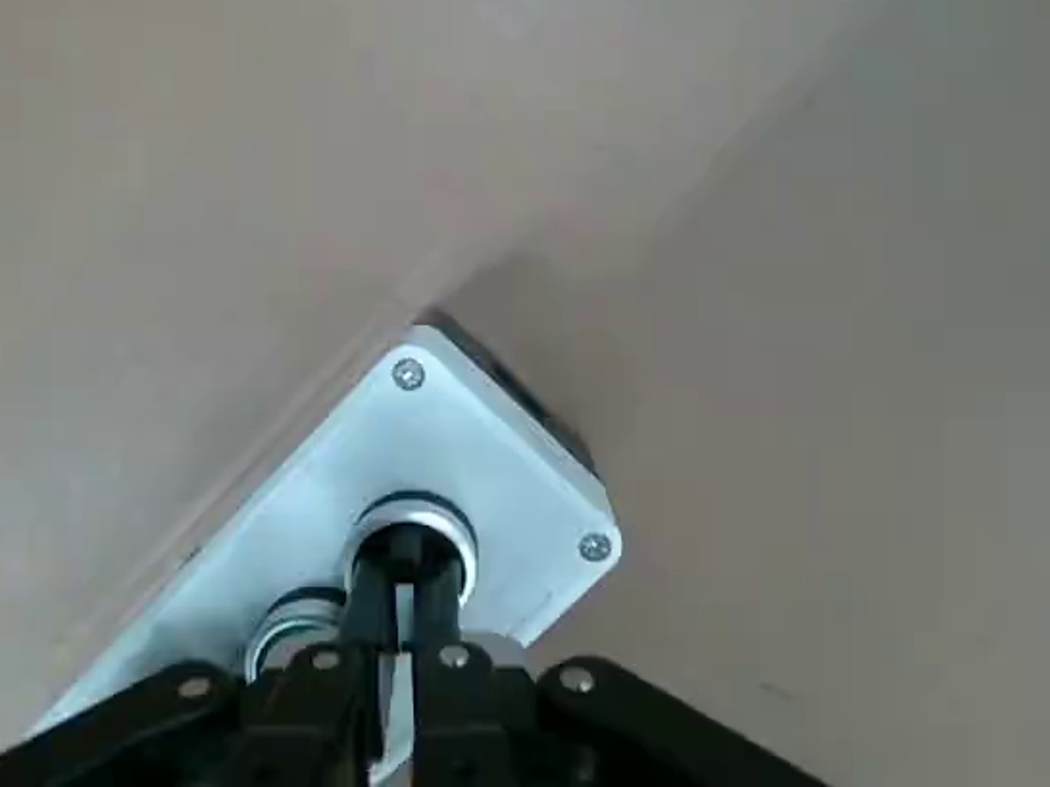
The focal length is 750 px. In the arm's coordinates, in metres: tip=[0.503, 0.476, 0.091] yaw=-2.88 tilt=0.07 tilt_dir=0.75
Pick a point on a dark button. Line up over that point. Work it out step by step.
Dark button: at (408, 528)
Spot straight below the gripper: (443, 466)
Error right in the image ~ -0.001 m
Error up in the image ~ 0.012 m (as if seen from straight overhead; perspective puts the point's pixel below the landing spot)
Image right, in the arm's axes = (cos(yaw), sin(yaw)) = (cos(-2.88), sin(-2.88)) = (-0.966, -0.259)
Image up, in the arm's axes = (-sin(yaw), cos(yaw)) = (0.259, -0.966)
Move = error right * image right + error up * image up = -0.001 * (-0.966, -0.259) + 0.012 * (0.259, -0.966) = (0.004, -0.011) m
Target = tip + move = (0.503, 0.476) + (0.004, -0.011) = (0.507, 0.465) m
Length of the move = sqrt(0.004**2 + (-0.011)**2) = 0.012 m
Lined up before moving (within 0.02 m)? 0.012 < 0.02, so yes
